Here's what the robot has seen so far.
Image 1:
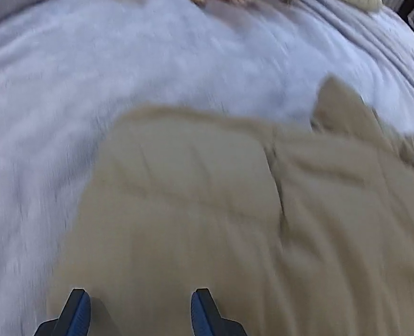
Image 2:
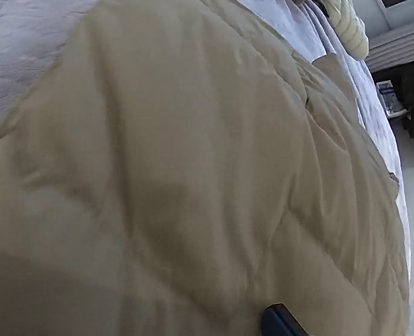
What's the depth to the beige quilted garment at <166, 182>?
Roughly 10.0 centimetres.

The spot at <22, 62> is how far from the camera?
Estimated at 12.2 centimetres.

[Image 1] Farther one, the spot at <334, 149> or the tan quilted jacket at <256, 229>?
My answer is the spot at <334, 149>.

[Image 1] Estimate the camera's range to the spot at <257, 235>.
Roughly 15.6 centimetres from the viewpoint.

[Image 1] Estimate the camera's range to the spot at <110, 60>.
It's roughly 33.2 centimetres from the lens.

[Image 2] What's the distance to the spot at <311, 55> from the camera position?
The depth is 50.4 centimetres.

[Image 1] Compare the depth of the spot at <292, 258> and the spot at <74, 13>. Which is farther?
The spot at <74, 13> is farther.

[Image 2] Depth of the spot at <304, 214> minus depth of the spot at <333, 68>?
-15.7 centimetres.

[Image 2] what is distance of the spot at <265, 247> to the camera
About 12.0 centimetres.

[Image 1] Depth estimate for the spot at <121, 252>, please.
Its depth is about 14.1 centimetres.

